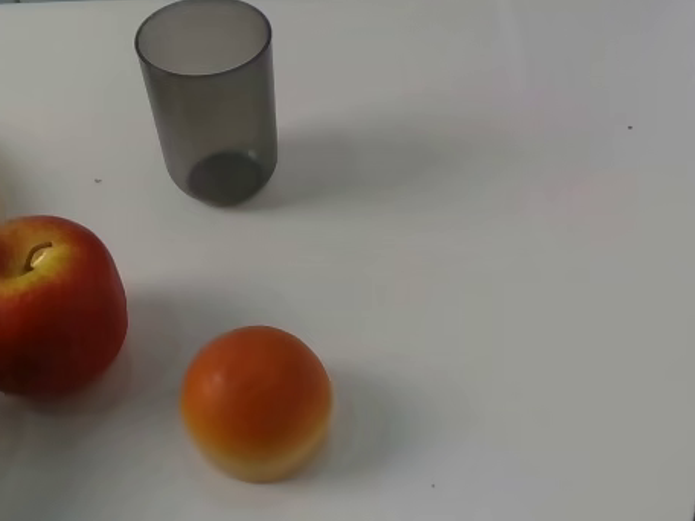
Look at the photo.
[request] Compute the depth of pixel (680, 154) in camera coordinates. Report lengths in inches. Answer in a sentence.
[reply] From the lens, pixel (680, 154) is about 21 in away.
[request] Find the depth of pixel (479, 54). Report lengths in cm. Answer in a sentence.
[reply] The camera is separated from pixel (479, 54) by 60 cm.
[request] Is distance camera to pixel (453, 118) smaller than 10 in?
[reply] No.
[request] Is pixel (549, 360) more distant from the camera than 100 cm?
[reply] No.
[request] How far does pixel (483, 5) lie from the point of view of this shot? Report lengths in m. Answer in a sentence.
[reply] The depth of pixel (483, 5) is 0.64 m.
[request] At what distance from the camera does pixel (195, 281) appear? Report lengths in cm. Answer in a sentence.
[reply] Pixel (195, 281) has a depth from the camera of 47 cm.
